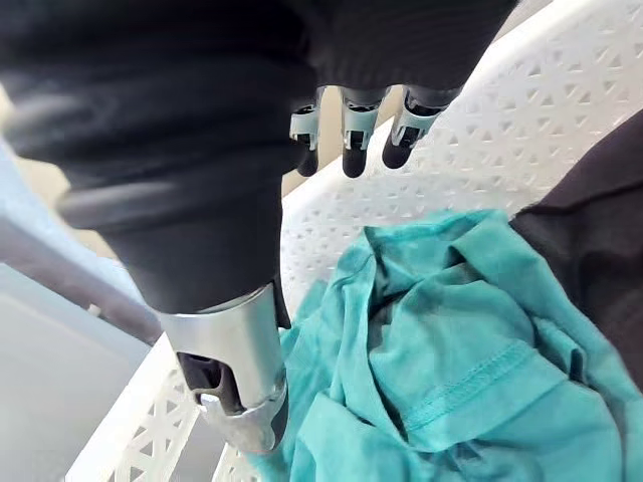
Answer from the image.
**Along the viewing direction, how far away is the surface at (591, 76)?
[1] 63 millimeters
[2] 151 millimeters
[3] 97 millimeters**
[2] 151 millimeters

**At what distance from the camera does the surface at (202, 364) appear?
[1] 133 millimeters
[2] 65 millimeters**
[2] 65 millimeters

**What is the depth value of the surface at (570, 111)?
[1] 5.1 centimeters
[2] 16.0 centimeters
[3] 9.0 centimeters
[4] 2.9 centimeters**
[2] 16.0 centimeters

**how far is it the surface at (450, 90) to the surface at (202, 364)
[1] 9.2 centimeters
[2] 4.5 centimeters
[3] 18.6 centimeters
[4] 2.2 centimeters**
[1] 9.2 centimeters

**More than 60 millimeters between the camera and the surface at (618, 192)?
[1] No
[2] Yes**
[2] Yes

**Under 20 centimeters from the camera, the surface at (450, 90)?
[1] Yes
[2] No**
[1] Yes

